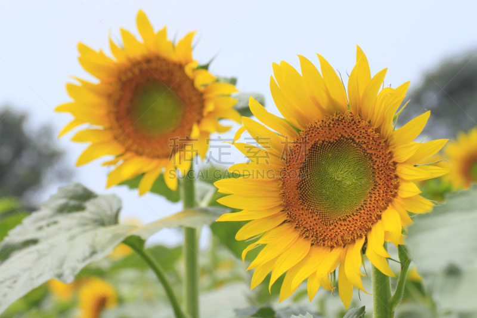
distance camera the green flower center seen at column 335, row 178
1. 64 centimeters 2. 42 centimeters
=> 2
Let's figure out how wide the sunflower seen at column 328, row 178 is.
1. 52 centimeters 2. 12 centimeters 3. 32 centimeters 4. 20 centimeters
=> 4
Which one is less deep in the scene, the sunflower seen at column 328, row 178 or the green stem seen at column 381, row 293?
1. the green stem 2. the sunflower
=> 1
